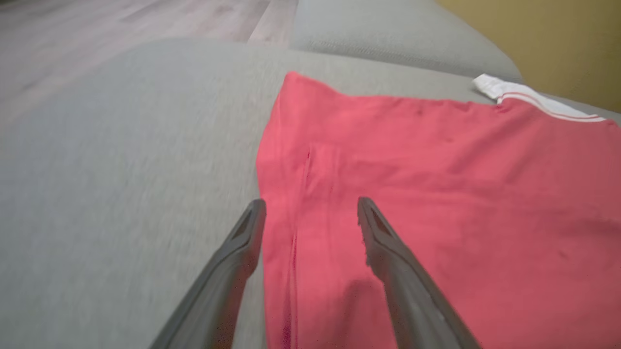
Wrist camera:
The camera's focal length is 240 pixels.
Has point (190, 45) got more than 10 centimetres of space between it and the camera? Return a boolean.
true
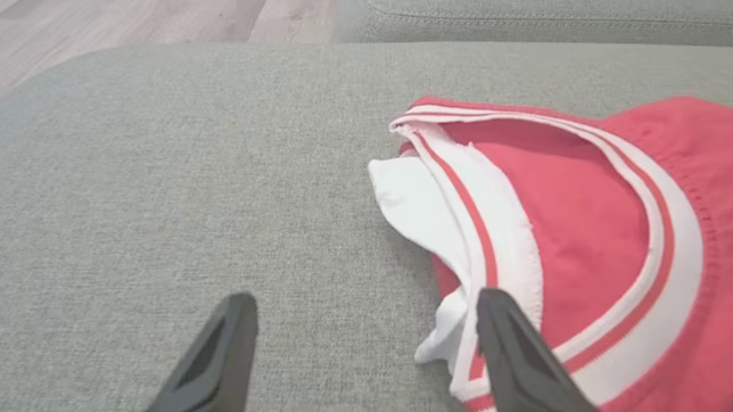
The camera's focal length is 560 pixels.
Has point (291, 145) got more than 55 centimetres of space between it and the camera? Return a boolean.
false
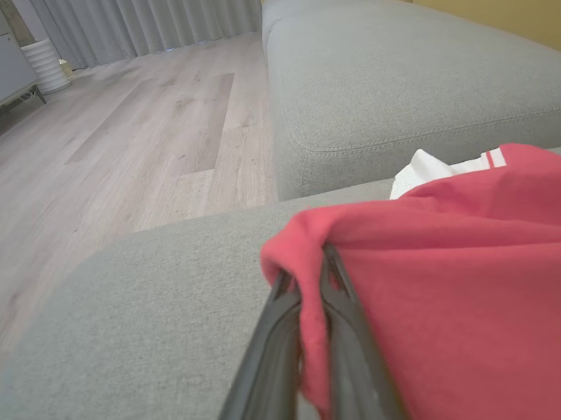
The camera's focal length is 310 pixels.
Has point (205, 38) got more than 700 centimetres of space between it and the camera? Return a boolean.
false
